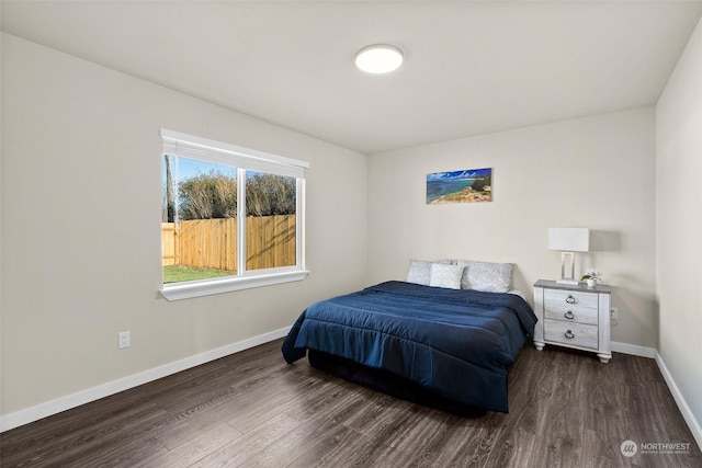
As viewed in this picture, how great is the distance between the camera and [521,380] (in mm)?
2719

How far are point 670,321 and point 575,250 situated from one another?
2.98ft

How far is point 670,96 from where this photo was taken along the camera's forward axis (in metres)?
2.62

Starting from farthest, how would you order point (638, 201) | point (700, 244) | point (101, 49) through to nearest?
point (638, 201)
point (101, 49)
point (700, 244)

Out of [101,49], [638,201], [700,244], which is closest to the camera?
[700,244]

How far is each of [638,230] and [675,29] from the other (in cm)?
193

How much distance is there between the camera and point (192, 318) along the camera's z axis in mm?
3020

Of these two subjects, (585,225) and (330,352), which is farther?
(585,225)

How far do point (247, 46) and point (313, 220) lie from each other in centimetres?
230

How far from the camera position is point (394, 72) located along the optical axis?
253 cm

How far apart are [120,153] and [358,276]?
3316 millimetres

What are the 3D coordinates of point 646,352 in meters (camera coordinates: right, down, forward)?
(2.83, 1.13, 3.19)

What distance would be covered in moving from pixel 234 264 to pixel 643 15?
3653 millimetres

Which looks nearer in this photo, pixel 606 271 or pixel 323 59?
pixel 323 59

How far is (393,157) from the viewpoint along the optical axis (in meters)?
4.89

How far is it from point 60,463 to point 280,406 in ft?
3.92

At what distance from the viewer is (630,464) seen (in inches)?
68.7

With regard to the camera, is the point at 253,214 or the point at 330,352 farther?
the point at 253,214

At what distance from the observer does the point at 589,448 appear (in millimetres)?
1867

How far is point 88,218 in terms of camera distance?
239cm

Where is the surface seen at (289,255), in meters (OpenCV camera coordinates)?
(-0.76, 0.27, 4.09)

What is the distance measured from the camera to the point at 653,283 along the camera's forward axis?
125 inches

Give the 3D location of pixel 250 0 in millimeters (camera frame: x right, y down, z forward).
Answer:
(-533, -1242, 1771)
